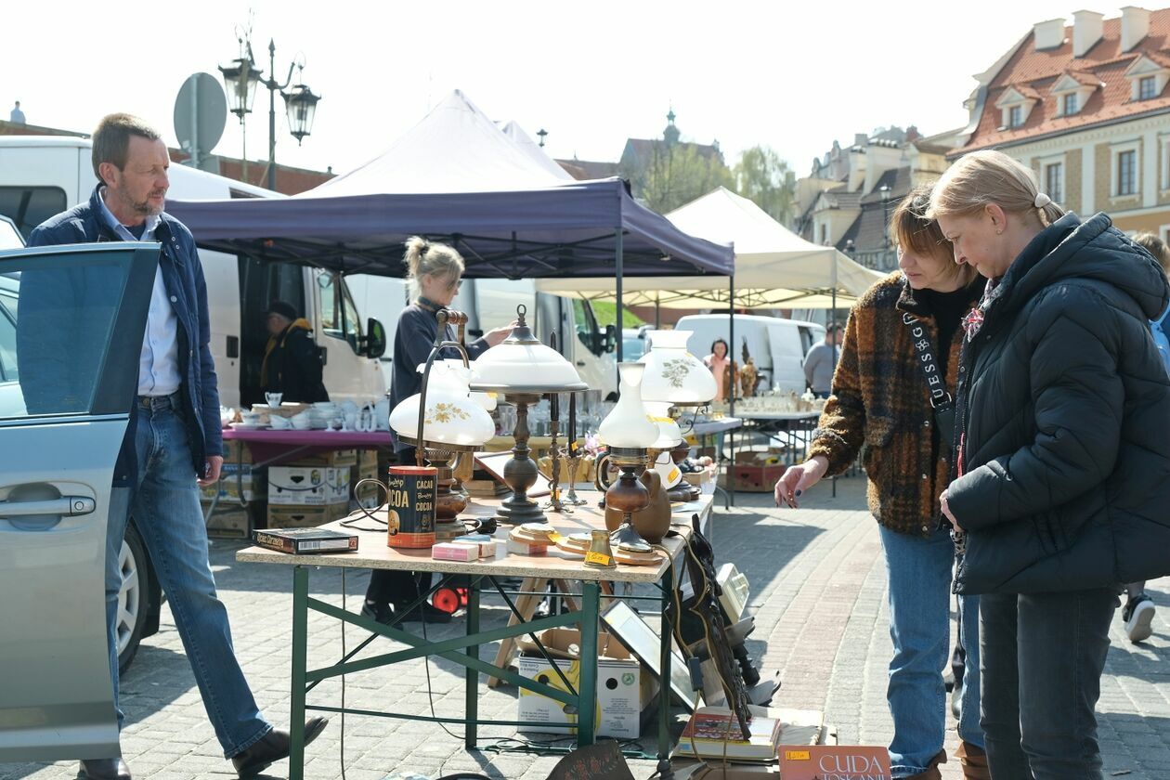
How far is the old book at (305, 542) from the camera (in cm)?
337.3
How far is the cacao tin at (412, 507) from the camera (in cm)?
347.1
